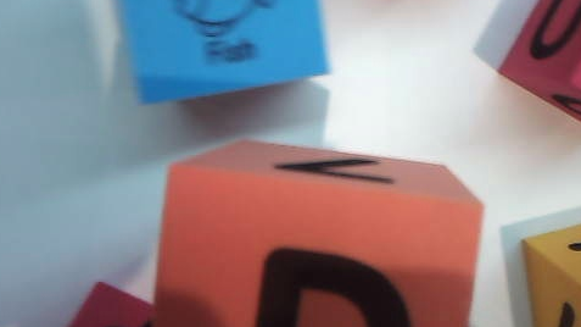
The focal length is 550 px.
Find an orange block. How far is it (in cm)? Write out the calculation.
Position in the image: (316, 270)
Edge pixels: (159, 266), (470, 291)
Span in the image = √((470 − 159)² + (291 − 266)²) = 312 px
Physical span ≈ 4.6 cm
Distance from the camera = focal length × physical span / span in the image = 550 × 4.6 / 312 = 8.1 cm
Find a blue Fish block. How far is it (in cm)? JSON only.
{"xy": [221, 3], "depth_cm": 14.2}
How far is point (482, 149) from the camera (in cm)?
21.8
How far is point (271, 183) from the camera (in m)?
0.08
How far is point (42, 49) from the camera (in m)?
0.18
